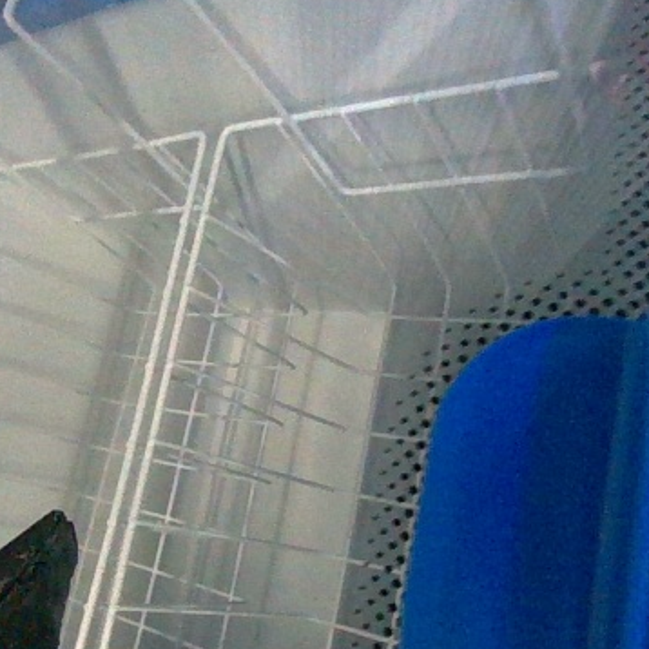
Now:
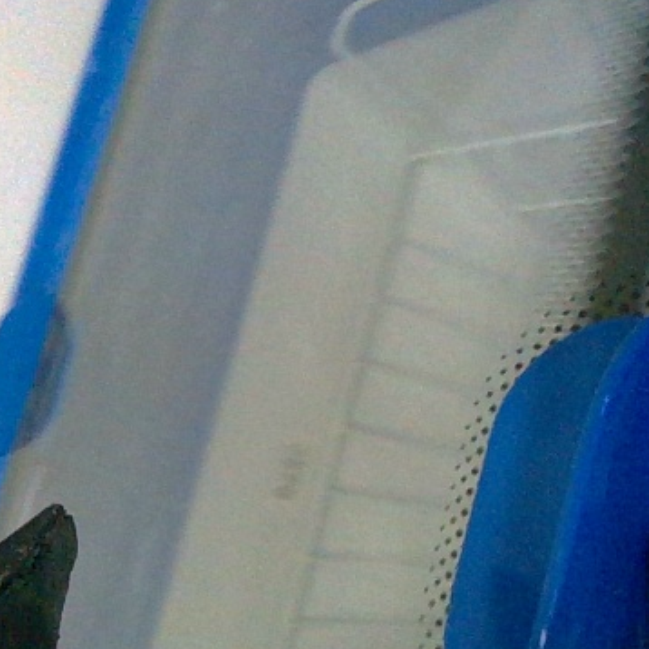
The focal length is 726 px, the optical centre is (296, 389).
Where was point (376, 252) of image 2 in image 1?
out of view
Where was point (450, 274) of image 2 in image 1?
[21, 276]
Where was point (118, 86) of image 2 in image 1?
out of view
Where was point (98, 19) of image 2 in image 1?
out of view
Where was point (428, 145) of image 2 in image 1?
out of view
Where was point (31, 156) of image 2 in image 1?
out of view
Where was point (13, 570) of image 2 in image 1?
on the gripper
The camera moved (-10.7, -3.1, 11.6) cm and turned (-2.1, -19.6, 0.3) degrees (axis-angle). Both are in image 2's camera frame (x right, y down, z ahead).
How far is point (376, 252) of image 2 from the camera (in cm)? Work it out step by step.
Same point in image 1: out of view, so can't triangulate
Estimated depth ≈ 43.2 cm
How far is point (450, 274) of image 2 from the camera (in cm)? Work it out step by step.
Same point in image 1: (21, 276)
Lens distortion: small
Corrected for the turn = (21, 276) rotated by (2.1, 19.6, -0.3) degrees = (280, 257)
Shift in x = 280 − 450 = -170 px
Pixels from centre = 280 − 296 = -16 px
Depth = (focal length × move right − pixels from centre × move ahead) ÷ shift = (726 × (-10.7) − (-16) × 11.6) ÷ (-170) = (-7768.2 − (-185.6)) ÷ (-170) = -7582.6 ÷ (-170) = 44.6 cm
